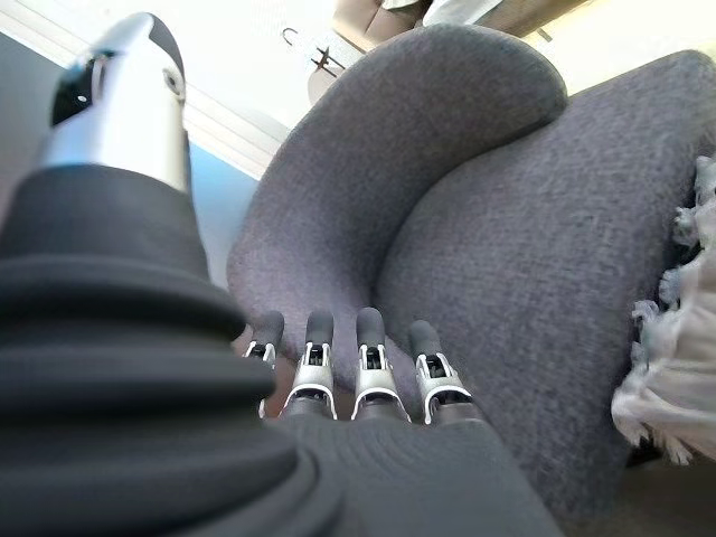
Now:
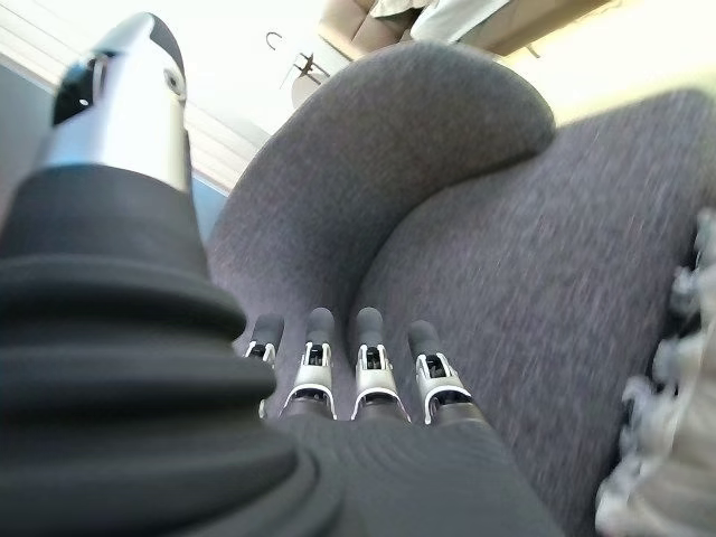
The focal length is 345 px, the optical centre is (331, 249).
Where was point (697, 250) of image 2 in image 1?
[696, 190]
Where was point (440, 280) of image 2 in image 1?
[462, 241]
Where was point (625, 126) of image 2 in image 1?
[631, 88]
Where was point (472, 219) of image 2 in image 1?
[491, 185]
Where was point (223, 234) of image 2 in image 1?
[257, 213]
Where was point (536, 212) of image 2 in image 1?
[551, 170]
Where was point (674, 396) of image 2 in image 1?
[677, 309]
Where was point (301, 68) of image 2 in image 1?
[317, 62]
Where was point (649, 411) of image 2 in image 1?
[656, 324]
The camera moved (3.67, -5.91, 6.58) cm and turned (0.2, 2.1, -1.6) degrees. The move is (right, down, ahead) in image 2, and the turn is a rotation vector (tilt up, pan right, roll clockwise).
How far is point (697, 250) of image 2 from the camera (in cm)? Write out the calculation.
Match in image 1: (696, 190)
Lens distortion: too large to triangulate
Estimated depth ~ 38.3 cm
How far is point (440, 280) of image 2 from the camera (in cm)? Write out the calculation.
Match in image 1: (462, 241)
Lens distortion: small
Corrected for the turn = (462, 241) rotated by (-0.2, -2.1, 1.6) degrees = (448, 246)
Shift in y = 246 - 280 = -34 px
Pixels from centre = 246 - 249 = -3 px
Depth = (focal length * move down - pixels from centre * move ahead) / shift = (345 * (-5.91) - (-3) * 6.58) / (-34) = (-2038.95 - (-19.74)) / (-34) = -2019.21 / (-34) = 59.4 cm
